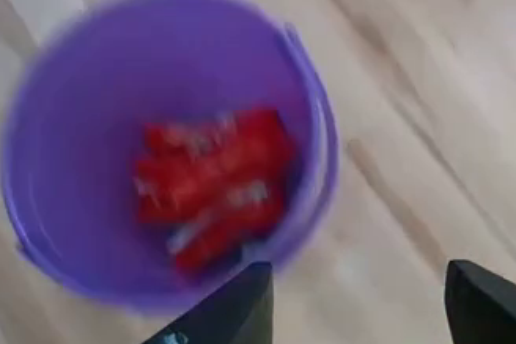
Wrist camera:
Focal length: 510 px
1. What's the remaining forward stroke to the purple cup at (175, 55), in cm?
18.3 cm
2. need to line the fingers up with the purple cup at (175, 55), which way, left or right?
left
